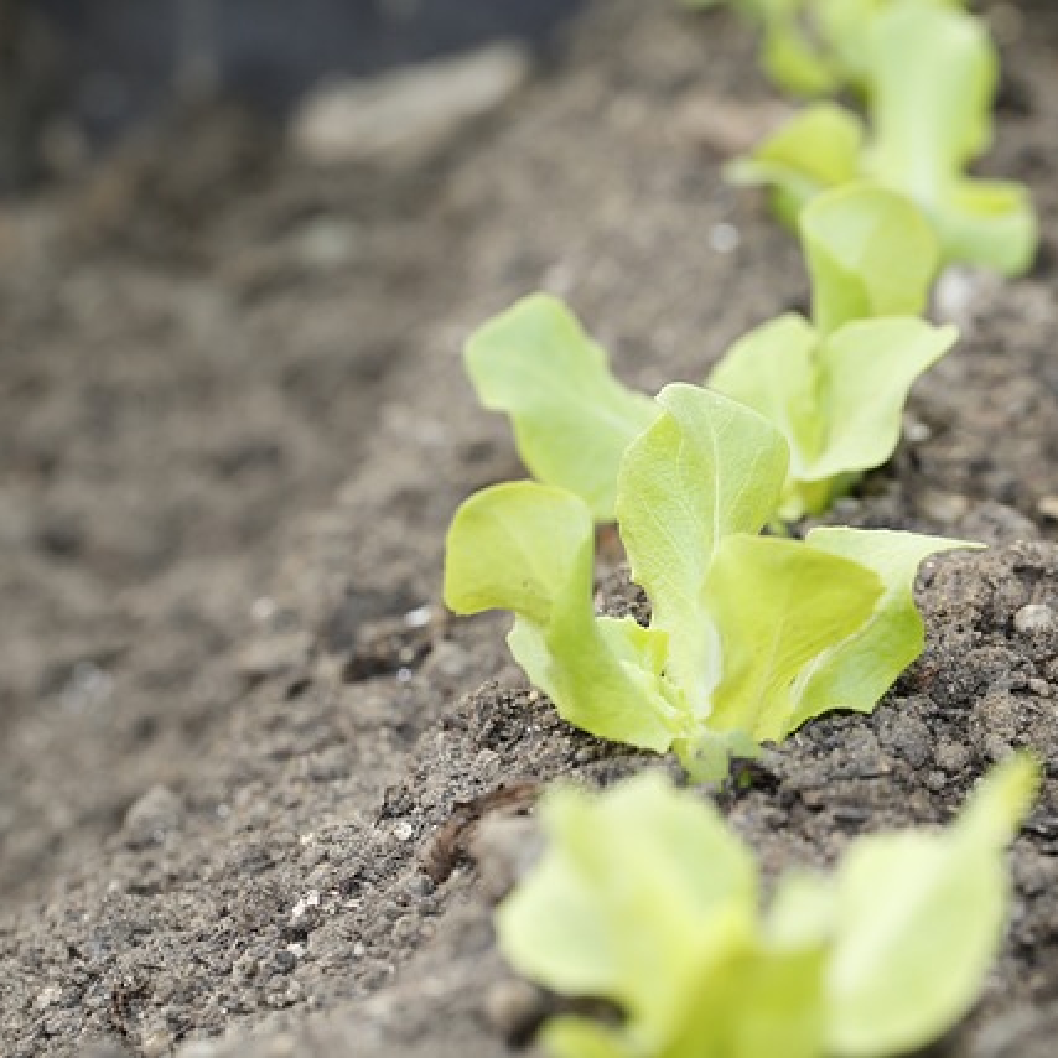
the green leaf at x=695, y=514, width
[A] 3 cm [B] 7 cm [C] 5 cm
Answer: A
How much jaw opening does the seedling rosette at x=697, y=588 require?
[A] 7 cm [B] 14 cm [C] 10 cm [D] 5 cm
Answer: C
How long is the green leaf at x=695, y=514 physically?
[A] 3 cm [B] 2 cm [C] 7 cm [D] 13 cm
Answer: C
Please report the distance between the lens and the seedling rosette at x=697, y=588.
[A] 58 cm [B] 114 cm
Answer: A
